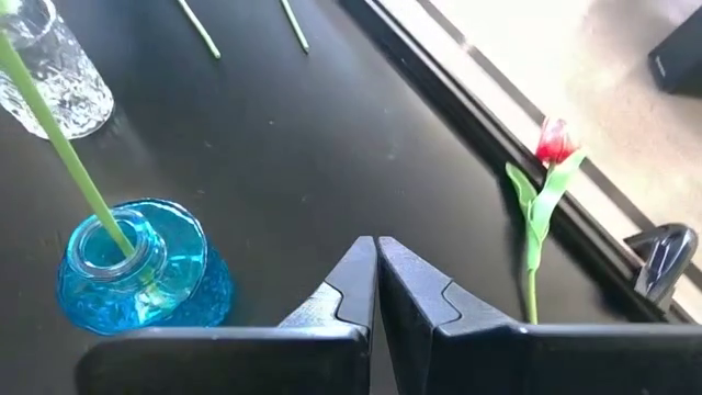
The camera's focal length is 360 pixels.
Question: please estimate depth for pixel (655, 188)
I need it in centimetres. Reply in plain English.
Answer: Seen from the camera, pixel (655, 188) lies at a depth of 146.2 cm.

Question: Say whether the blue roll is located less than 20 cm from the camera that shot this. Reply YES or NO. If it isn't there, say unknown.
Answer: unknown

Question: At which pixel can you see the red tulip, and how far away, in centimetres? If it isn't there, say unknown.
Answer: (554, 139), 28.4 cm

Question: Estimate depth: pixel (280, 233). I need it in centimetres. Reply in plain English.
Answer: In this image, the depth of pixel (280, 233) is roughly 25.9 cm.

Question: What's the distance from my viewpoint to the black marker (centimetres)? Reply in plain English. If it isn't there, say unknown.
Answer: unknown

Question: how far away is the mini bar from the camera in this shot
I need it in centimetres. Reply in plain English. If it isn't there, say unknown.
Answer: unknown

